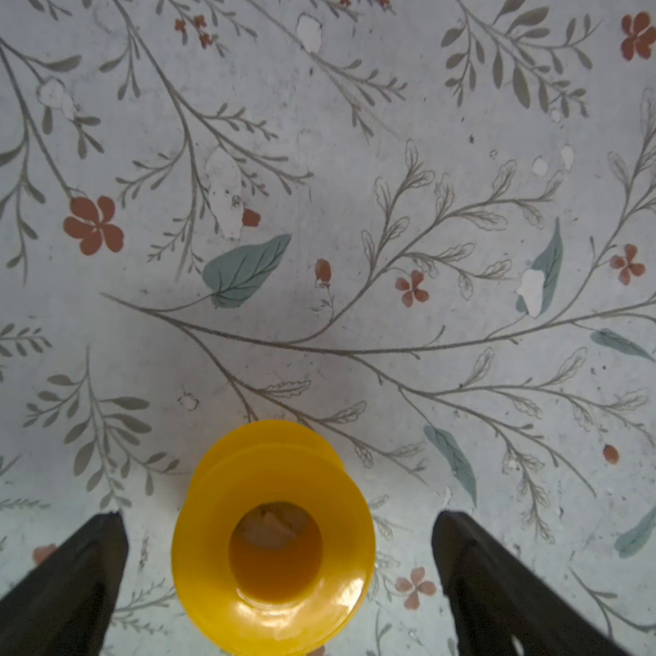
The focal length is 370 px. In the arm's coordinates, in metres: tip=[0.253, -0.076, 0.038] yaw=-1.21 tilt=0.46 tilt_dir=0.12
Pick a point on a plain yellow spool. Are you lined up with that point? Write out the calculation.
Plain yellow spool: at (269, 602)
Where the gripper would land: (280, 479)
Error right in the image ≈ -0.005 m
Error up in the image ≈ -0.021 m
Image right, in the arm's axes = (cos(yaw), sin(yaw)) = (cos(-1.21), sin(-1.21)) = (0.353, -0.936)
Image up, in the arm's axes = (-sin(yaw), cos(yaw)) = (0.936, 0.353)
Move = error right · image right + error up · image up = -0.005 · (0.353, -0.936) + (-0.021) · (0.936, 0.353) = (-0.021, -0.003) m
New position = tip + move = (0.253, -0.076) + (-0.021, -0.003) = (0.232, -0.079) m
Distance to move = √((-0.021)² + (-0.003)²) = 0.021 m
Lined up (within 0.02 m)? 0.021 ≥ 0.02, so no
